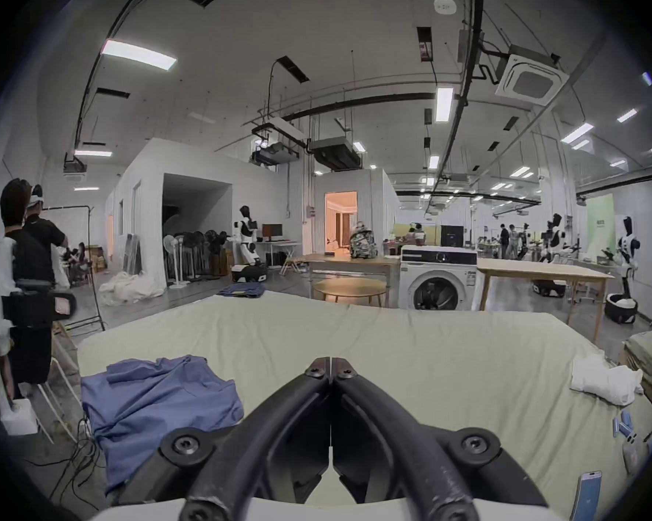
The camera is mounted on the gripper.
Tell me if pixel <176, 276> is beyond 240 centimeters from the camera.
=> yes
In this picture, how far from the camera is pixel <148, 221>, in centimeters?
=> 304.4 centimeters
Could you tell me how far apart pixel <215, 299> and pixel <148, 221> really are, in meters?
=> 3.540 meters
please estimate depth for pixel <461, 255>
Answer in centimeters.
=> 130.6 centimeters
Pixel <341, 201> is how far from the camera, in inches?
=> 274.8 inches
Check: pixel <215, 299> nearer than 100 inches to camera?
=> yes
